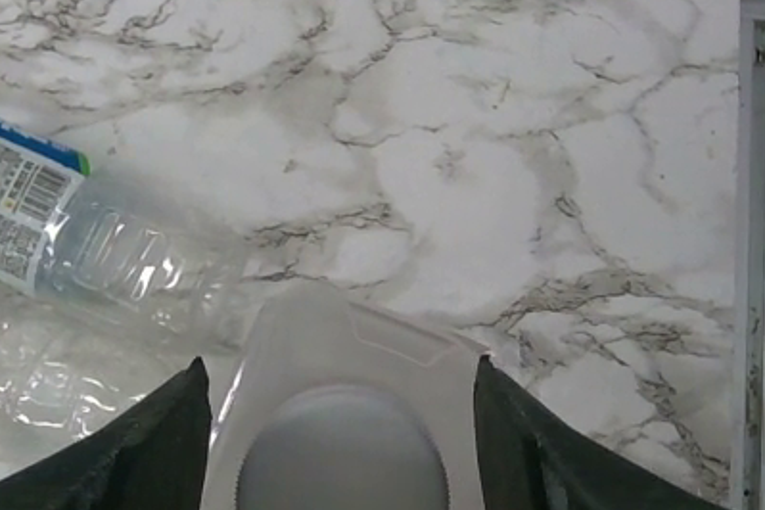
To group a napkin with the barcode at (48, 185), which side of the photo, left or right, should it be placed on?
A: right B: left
B
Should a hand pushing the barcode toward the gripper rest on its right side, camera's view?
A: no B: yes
A
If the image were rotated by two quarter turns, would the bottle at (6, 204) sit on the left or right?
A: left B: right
B
